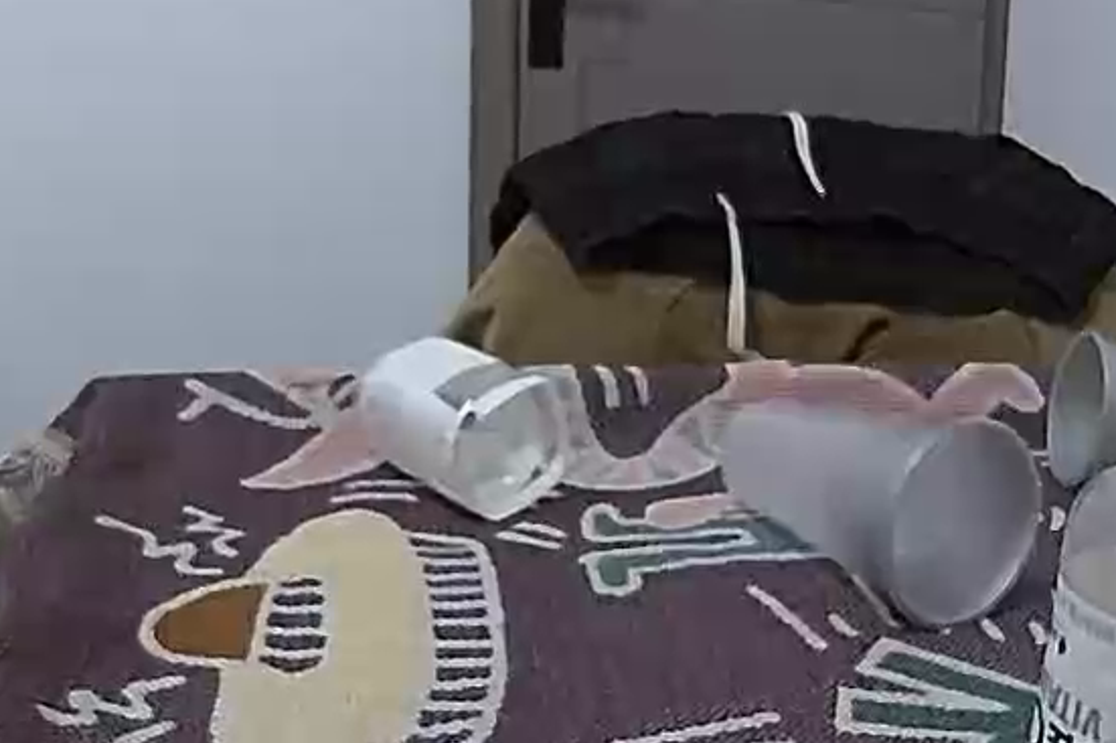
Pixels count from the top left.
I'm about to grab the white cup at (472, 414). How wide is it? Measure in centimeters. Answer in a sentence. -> A grasp on the white cup at (472, 414) requires a jaw opening of about 6.8 cm.
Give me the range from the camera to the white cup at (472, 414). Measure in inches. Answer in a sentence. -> The white cup at (472, 414) has a depth from the camera of 22.1 in.
